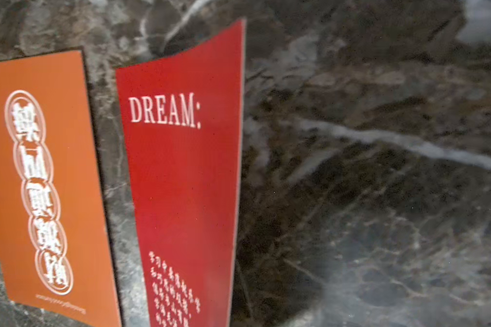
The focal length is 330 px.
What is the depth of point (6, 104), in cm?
18.2
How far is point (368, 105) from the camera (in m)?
0.103
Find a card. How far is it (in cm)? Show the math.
Pixel: (25, 98)
Opposite edges: (18, 59), (56, 312)
Size in the image = sqrt((56 - 18)^2 + (312 - 59)^2) = 256 px
Actual size: about 14.1 cm
Depth = focal length * actual size / size in the image = 330 * 14.1 / 256 = 18.2 cm
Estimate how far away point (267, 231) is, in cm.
12.9
